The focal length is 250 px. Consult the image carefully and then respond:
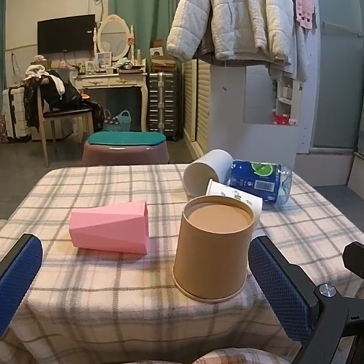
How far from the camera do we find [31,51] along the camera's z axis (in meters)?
2.37

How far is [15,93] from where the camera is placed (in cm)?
217.7

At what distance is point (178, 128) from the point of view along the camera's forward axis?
2.62 metres

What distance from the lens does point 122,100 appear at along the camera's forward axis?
8.385ft

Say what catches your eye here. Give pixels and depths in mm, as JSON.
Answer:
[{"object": "brown paper cup", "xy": [213, 253], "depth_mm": 228}, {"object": "pink cup", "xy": [110, 226], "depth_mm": 287}, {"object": "table", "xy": [108, 299], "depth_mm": 241}]

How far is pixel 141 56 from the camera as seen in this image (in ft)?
8.27

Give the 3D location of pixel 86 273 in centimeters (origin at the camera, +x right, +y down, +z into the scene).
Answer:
(-11.0, 11.1, 27.2)

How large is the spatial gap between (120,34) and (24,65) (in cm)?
130.0

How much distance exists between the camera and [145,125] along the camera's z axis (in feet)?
8.28

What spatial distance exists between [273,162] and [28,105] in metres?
1.88

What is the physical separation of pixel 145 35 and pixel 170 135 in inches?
47.04

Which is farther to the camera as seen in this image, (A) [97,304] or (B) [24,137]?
(B) [24,137]

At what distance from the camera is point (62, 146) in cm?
234.8

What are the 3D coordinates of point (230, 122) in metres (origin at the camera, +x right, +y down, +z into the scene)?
(0.287, -0.339, 1.408)

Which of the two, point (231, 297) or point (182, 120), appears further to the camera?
point (182, 120)

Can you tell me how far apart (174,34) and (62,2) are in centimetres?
230.6

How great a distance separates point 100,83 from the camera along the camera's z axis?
226.5 centimetres

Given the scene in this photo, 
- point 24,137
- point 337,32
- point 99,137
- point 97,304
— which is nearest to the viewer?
point 97,304
